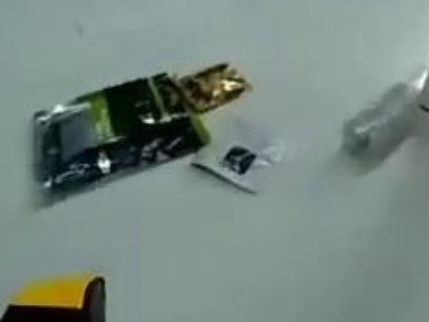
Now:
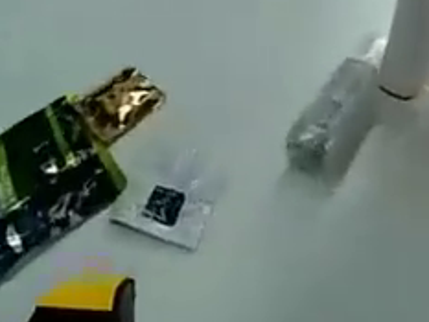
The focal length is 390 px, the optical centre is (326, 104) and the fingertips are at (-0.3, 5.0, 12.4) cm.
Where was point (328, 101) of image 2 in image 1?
[379, 109]
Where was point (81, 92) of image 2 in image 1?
[181, 73]
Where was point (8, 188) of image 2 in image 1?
[106, 127]
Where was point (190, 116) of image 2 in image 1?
[268, 104]
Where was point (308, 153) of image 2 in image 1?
[358, 142]
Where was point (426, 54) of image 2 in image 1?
out of view
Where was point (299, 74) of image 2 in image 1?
[358, 90]
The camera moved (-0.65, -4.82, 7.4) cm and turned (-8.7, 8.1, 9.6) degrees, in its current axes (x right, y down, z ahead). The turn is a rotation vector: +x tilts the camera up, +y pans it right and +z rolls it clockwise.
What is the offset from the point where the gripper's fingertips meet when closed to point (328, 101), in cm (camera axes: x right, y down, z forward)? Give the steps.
In image 1: (379, 109)
Lens distortion: small
With the camera's turn undone = (379, 109) rotated by (8.7, -8.1, -9.6) degrees = (319, 45)
Shift in y = 45 − 101 = -56 px
Pixels from centre = 45 − 104 = -59 px
Depth = (focal length × move down − pixels from centre × move ahead) ÷ shift = (390 × (-4.82) − (-59) × 7.4) ÷ (-56) = (-1879.8 − (-436.6)) ÷ (-56) = -1443.2 ÷ (-56) = 25.8 cm
Right of the camera = (x − centre x) × depth ÷ focal length = (328 − 326) × 25.8 ÷ 390 = 0.1 cm
Down from the camera = (y − centre y) × depth ÷ focal length = (101 − 104) × 25.8 ÷ 390 = -0.2 cm
From the fingertips = (right, down, depth) − fingertips = (0.1, -0.2, 25.8) − (-0.3, 5.0, 12.4) = (0.4, -5.2, 13.4) cm
Is that point where the fingertips would close? no
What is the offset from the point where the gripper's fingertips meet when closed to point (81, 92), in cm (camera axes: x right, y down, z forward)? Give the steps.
In image 1: (181, 73)
Lens distortion: large, but it mostly cancels out here
With the camera's turn undone = (181, 73) rotated by (8.7, -8.1, -9.6) degrees = (102, 40)
Shift in y = 40 − 92 = -52 px
Pixels from centre = 40 − 104 = -64 px
Depth = (focal length × move down − pixels from centre × move ahead) ÷ shift = (390 × (-4.82) − (-64) × 7.4) ÷ (-52) = (-1879.8 − (-473.6)) ÷ (-52) = -1406.2 ÷ (-52) = 27.0 cm
Right of the camera ≈ -19.6 cm
Down from the camera ≈ -0.9 cm
From the fingertips = (right, down, depth) − fingertips = (-19.6, -0.9, 27.0) − (-0.3, 5.0, 12.4) = (-19.3, -5.9, 14.6) cm
Is that point where the fingertips would close? no
